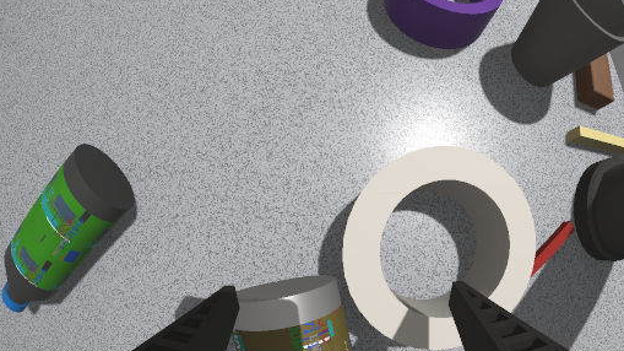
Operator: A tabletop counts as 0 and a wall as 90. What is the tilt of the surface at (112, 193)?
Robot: 90 deg.
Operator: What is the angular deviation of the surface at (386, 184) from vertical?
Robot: 90 deg.
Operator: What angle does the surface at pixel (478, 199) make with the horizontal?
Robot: 90 deg.
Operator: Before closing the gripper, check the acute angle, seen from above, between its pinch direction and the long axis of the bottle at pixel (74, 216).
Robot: 41 deg.
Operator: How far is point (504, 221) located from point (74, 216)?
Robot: 271 mm.
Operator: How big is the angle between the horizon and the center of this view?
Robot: 79 deg.
